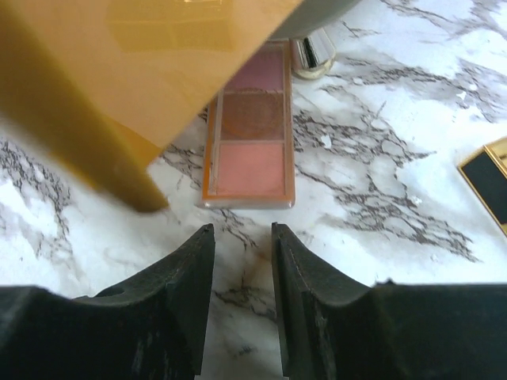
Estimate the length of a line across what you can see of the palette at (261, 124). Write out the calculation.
Physical span: about 4.5 cm
Edges: (208, 124), (291, 124)
Apparent span = 291 - 208 = 83 px
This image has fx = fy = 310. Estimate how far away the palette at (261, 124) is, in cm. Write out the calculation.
Distance = focal length * physical span / apparent span = 310 * 4.5 / 83 = 16.8 cm
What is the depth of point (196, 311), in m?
0.100
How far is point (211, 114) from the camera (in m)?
0.175
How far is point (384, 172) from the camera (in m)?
0.163
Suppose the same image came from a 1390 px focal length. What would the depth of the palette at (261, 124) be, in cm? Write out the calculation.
Distance = focal length * physical span / apparent span = 1390 * 4.5 / 83 = 75.4 cm
